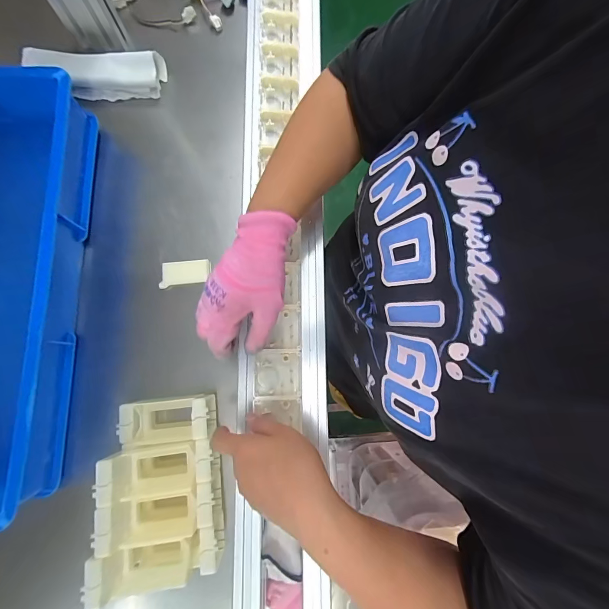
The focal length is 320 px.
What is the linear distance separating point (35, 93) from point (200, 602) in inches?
31.15

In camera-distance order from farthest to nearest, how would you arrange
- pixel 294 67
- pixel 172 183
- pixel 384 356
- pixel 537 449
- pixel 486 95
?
pixel 172 183, pixel 294 67, pixel 384 356, pixel 486 95, pixel 537 449

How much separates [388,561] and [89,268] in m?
0.56

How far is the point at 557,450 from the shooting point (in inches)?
6.02

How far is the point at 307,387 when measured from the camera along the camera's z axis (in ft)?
1.44

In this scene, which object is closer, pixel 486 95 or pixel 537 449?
pixel 537 449

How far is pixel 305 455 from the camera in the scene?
0.26 meters

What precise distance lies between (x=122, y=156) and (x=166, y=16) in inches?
11.80

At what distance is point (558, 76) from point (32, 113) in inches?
26.33

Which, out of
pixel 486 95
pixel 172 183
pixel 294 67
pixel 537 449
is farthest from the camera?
pixel 172 183

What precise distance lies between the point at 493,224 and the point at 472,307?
0.05 m

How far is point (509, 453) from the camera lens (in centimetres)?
17.3

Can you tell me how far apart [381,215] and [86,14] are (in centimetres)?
66.6

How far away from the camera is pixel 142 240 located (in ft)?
1.76

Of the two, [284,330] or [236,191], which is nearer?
[284,330]

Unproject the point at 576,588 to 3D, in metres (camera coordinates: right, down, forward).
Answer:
(0.125, 0.131, 0.147)

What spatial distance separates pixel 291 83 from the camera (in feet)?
1.37

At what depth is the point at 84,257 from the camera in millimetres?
518

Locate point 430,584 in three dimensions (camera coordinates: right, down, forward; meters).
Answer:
(0.093, 0.206, 0.234)

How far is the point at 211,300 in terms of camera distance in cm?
29.1

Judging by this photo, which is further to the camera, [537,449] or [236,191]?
[236,191]

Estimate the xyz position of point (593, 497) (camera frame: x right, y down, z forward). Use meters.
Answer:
(0.129, 0.086, 0.142)

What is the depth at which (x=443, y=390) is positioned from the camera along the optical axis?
20.2 centimetres
